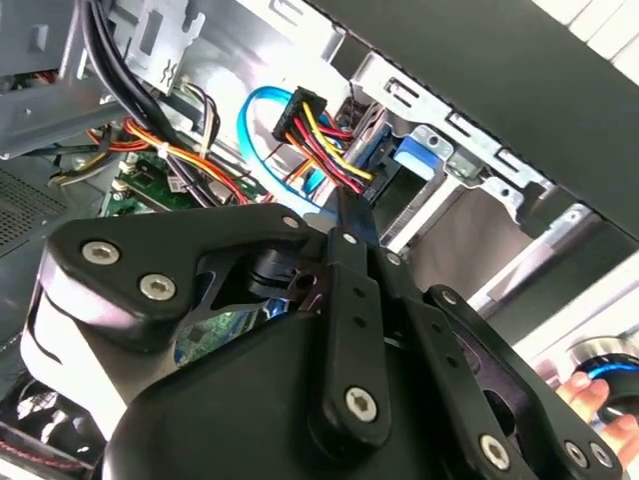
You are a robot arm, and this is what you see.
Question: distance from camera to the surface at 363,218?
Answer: 147 millimeters.

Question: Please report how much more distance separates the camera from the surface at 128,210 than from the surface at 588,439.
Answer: 268 millimeters.

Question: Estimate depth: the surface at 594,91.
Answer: 121 millimeters.

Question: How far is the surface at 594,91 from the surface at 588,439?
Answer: 99 millimeters.

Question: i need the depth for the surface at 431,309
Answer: 102 millimeters.

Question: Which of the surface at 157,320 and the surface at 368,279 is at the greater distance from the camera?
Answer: The surface at 368,279.

